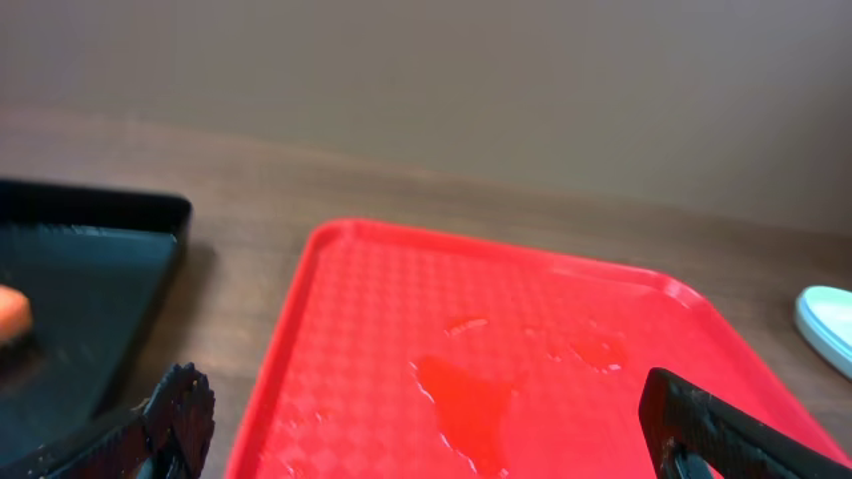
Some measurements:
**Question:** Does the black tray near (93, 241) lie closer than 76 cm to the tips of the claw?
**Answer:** yes

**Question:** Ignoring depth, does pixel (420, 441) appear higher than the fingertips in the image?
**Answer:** no

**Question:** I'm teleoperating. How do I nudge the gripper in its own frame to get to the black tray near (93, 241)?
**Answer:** left 26.4 cm / down 7.8 cm / forward 23.3 cm

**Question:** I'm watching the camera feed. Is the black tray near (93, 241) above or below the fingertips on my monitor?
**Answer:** above

